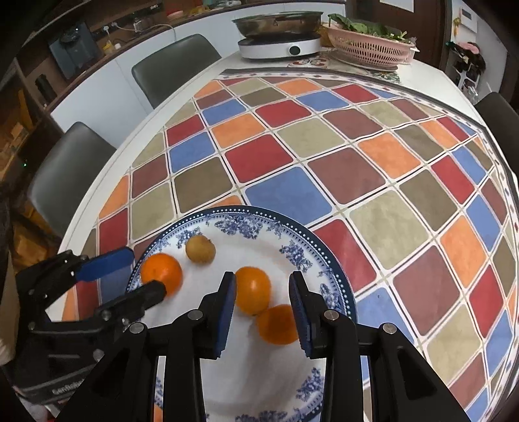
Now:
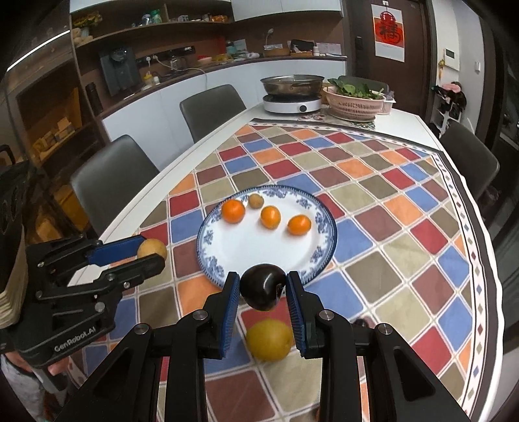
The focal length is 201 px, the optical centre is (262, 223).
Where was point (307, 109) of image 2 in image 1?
[300, 52]
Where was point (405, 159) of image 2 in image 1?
[453, 138]
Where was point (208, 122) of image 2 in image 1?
[170, 84]
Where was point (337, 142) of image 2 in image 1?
[353, 100]
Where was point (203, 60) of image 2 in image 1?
[173, 16]
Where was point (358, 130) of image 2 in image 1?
[380, 83]
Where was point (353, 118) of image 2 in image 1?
[369, 64]
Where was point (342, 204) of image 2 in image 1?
[372, 247]
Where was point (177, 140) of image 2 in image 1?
[145, 108]
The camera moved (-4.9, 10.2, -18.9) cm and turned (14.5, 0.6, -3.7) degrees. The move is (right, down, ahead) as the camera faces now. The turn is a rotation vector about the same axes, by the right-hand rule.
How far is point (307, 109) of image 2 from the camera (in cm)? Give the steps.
Match in image 1: (300, 52)
Lens distortion: too large to triangulate
Depth ≈ 65.2 cm
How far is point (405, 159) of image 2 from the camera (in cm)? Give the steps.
Match in image 1: (453, 138)
Lens distortion: too large to triangulate
Depth ≈ 42.3 cm
